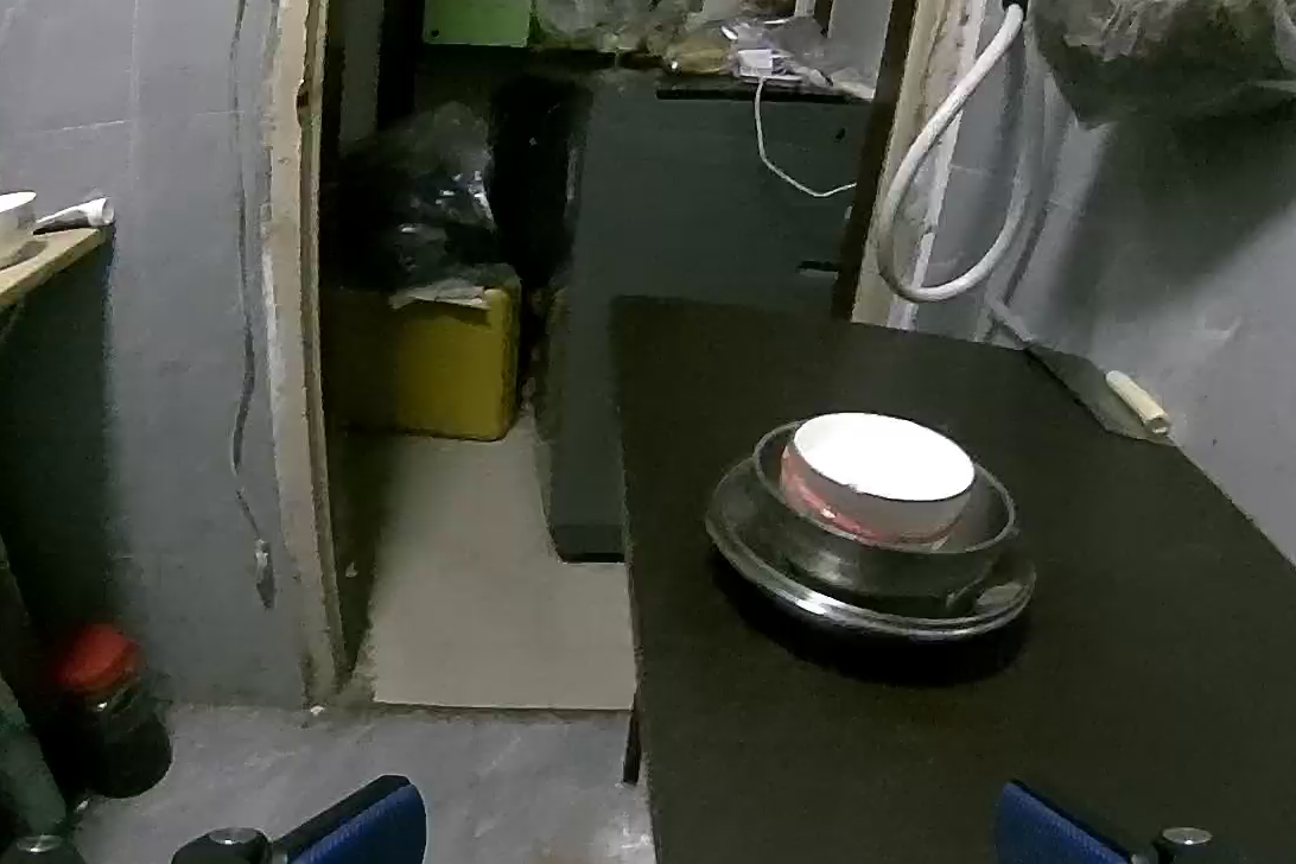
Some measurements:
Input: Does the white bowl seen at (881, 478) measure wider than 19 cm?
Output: no
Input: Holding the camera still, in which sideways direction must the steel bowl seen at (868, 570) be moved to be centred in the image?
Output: left
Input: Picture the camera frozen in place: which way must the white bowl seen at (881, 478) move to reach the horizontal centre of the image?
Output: left
